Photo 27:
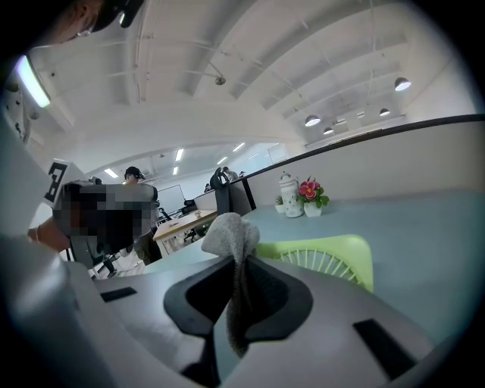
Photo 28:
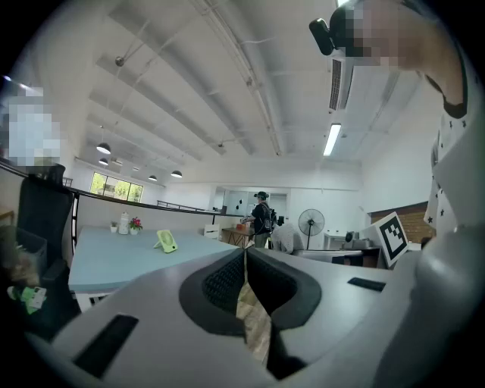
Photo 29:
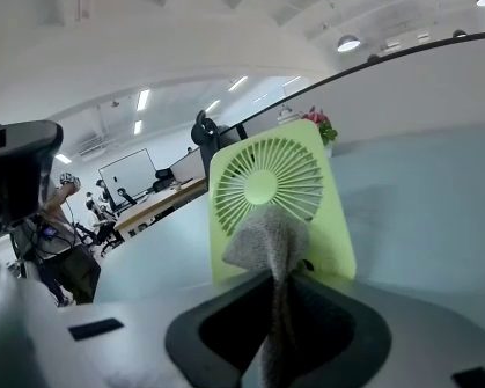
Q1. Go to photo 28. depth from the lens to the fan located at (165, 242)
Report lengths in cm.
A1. 65.3 centimetres, roughly.

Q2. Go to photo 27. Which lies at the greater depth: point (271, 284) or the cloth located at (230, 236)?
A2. The more distant is the cloth located at (230, 236).

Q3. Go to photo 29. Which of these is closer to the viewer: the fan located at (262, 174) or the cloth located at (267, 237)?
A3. The cloth sits closer.

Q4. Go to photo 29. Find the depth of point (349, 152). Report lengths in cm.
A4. Point (349, 152) sits about 42.0 centimetres away.

